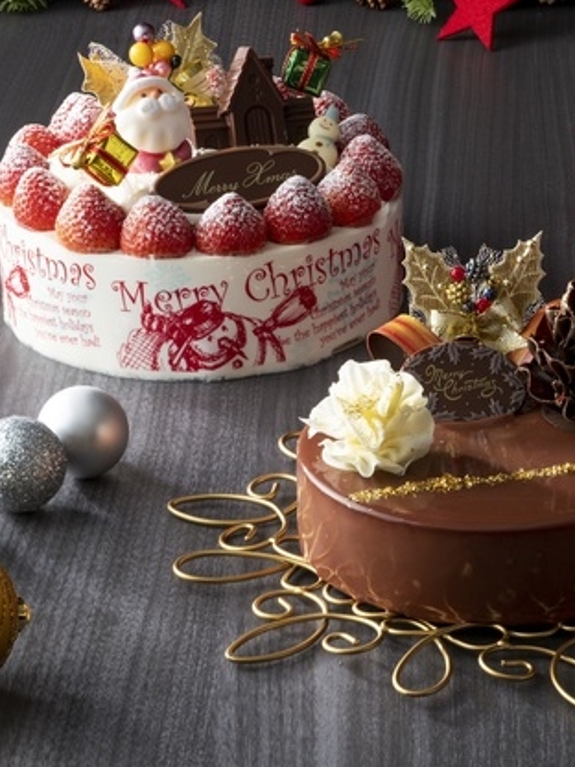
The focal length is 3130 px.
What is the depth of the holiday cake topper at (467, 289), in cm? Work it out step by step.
Endpoints: (403, 279), (542, 279)
Actual size ≈ 5.5 cm
Apparent size = 542 - 403 = 139 px
Depth = focal length · actual size / apparent size = 3130 · 5.5 / 139 = 123.8 cm
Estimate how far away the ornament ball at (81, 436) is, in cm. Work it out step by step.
Endpoints: (58, 391), (107, 473)
Actual size ≈ 3.9 cm
Apparent size = √((107 - 58)² + (473 - 391)²) = 96 px
Depth = focal length · actual size / apparent size = 3130 · 3.9 / 96 = 127.2 cm
